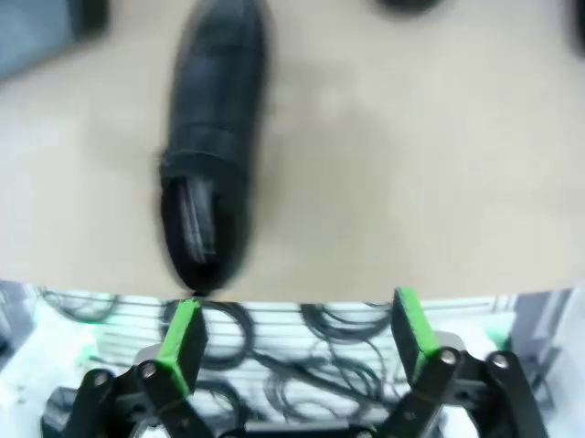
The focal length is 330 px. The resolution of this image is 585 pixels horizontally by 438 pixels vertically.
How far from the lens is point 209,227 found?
235mm

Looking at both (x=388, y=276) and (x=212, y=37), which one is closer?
(x=212, y=37)

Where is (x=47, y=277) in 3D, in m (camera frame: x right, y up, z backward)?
(-0.360, -0.074, -0.387)

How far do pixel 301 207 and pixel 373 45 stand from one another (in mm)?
167

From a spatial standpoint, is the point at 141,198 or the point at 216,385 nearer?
the point at 141,198

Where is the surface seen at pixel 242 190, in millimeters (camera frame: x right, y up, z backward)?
(-36, 27, -235)

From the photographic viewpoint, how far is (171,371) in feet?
0.32

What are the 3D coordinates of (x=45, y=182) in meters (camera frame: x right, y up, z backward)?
(-0.309, 0.055, -0.330)

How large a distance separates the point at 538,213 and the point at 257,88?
1.057 feet

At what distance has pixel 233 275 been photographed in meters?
0.26

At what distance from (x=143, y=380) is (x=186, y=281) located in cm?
17.0

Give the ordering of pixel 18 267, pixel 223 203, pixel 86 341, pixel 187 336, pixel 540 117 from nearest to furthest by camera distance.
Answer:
pixel 187 336 → pixel 223 203 → pixel 540 117 → pixel 18 267 → pixel 86 341

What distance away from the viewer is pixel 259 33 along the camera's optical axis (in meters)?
0.23

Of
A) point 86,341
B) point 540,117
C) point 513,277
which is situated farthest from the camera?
point 86,341

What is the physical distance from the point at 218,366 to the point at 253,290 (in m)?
0.31

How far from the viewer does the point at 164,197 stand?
0.23 m

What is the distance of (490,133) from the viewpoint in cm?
27.5

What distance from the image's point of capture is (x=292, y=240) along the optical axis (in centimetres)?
33.4

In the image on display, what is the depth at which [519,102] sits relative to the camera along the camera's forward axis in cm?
25.9

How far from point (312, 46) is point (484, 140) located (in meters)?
0.19

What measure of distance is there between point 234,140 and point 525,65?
28.9 centimetres

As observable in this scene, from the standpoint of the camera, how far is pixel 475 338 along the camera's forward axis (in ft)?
1.64

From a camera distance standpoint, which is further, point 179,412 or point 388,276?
point 388,276
